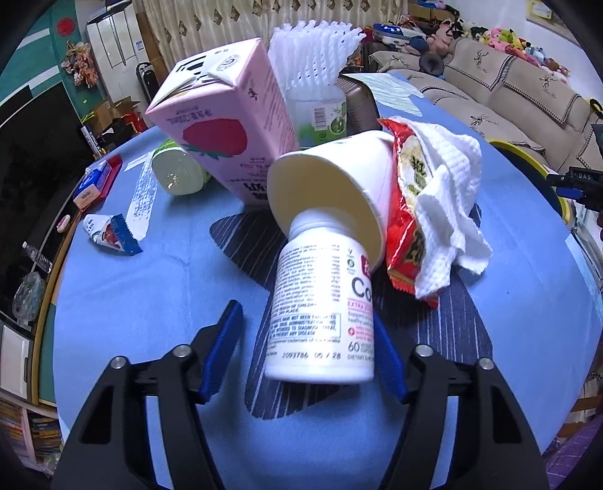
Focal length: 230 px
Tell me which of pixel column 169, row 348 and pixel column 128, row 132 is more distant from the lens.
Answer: pixel column 128, row 132
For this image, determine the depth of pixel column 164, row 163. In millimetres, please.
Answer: 162 mm
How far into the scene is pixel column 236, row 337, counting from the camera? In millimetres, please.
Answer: 105 mm
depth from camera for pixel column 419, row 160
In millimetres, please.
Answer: 103 mm
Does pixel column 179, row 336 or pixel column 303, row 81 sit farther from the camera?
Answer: pixel column 303, row 81
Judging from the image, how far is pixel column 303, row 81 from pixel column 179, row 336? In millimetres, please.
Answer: 203 mm
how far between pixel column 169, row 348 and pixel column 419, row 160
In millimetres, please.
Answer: 181 mm
